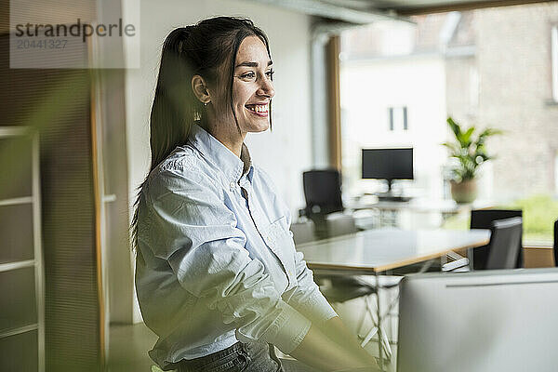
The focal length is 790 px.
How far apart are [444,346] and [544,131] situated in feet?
18.8

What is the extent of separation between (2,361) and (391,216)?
4.49 meters

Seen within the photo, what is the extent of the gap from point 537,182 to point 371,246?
3.25 metres

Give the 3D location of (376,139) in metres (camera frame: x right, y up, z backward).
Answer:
(0.82, 0.40, -6.64)

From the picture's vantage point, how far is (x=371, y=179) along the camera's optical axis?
6.23 metres

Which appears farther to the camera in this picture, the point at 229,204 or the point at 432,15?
the point at 432,15

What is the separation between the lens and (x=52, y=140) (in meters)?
2.53

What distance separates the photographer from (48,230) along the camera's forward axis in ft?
7.70

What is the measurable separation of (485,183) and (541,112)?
2.29 ft

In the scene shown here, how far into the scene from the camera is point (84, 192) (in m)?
2.67

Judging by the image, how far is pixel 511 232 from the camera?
11.1 feet

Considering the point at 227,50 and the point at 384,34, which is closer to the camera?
the point at 227,50

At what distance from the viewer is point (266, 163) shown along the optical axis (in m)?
5.27

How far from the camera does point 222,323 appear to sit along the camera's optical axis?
1127 mm

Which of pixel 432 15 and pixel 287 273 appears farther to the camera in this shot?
pixel 432 15

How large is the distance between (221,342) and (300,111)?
543cm

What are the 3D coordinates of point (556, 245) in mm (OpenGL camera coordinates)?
(1124, -243, -3189)

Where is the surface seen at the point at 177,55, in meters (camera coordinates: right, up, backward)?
(-0.15, 0.19, -1.12)

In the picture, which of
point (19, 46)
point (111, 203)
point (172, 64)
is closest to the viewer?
point (172, 64)

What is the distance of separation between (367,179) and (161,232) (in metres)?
5.28

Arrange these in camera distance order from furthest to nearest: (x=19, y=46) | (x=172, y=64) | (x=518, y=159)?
(x=518, y=159) > (x=19, y=46) > (x=172, y=64)

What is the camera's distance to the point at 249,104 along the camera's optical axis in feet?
3.76

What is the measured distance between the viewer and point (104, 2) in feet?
8.63
